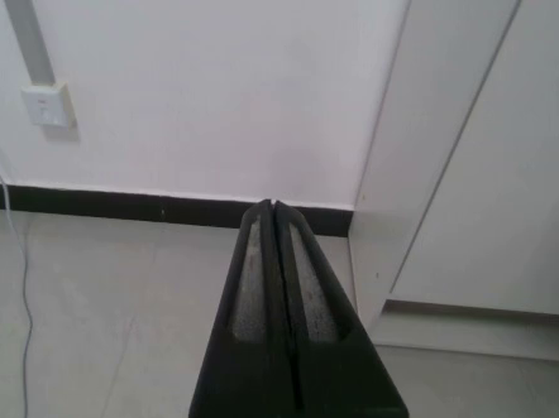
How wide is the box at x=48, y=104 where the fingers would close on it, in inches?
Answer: around 2.8 in
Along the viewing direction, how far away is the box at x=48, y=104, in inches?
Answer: around 24.9 in
